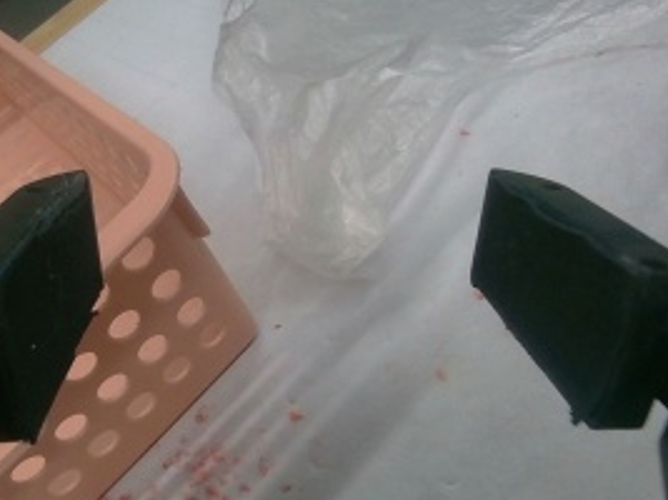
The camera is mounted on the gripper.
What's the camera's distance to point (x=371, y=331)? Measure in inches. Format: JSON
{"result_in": 7.1}
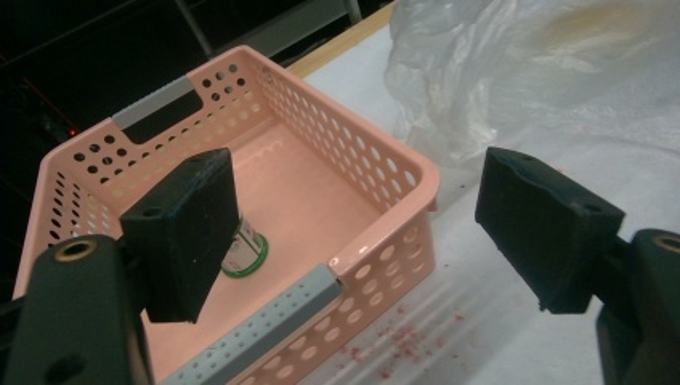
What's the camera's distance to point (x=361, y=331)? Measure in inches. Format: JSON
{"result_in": 8.0}
